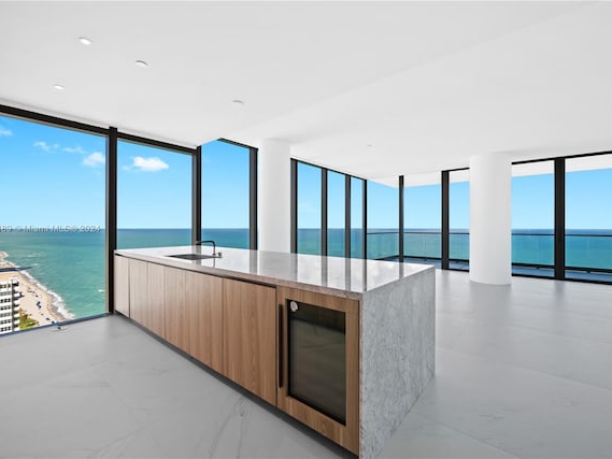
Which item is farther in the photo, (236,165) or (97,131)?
(236,165)

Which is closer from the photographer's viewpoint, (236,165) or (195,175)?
(195,175)

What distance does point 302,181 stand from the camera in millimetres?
6594

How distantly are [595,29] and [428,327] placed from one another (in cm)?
245

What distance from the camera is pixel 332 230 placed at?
7166mm

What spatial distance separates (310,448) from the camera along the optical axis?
4.79 ft

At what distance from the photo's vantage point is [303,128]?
4.19 meters

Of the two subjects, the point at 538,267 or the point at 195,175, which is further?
the point at 538,267

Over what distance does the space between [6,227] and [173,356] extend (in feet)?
22.5

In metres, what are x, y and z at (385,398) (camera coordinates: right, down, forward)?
(0.41, 0.86, 1.47)

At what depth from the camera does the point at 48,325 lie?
128 inches

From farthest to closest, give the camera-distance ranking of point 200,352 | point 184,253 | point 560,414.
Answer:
1. point 184,253
2. point 200,352
3. point 560,414

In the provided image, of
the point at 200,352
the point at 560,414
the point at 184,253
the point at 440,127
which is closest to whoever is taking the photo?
the point at 560,414

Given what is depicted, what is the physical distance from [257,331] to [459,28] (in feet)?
7.72

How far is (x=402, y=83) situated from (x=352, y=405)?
283 cm

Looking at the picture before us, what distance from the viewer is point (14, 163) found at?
838 centimetres

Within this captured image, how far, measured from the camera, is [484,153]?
5.83 meters

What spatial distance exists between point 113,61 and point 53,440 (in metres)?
2.56

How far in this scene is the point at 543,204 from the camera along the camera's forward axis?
644 centimetres

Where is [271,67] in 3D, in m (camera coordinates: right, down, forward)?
(-0.29, -1.36, 2.41)

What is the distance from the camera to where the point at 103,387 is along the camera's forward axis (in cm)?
204

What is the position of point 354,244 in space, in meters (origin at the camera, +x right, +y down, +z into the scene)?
(1.46, 0.45, 8.64)

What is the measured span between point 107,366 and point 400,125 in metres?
4.31
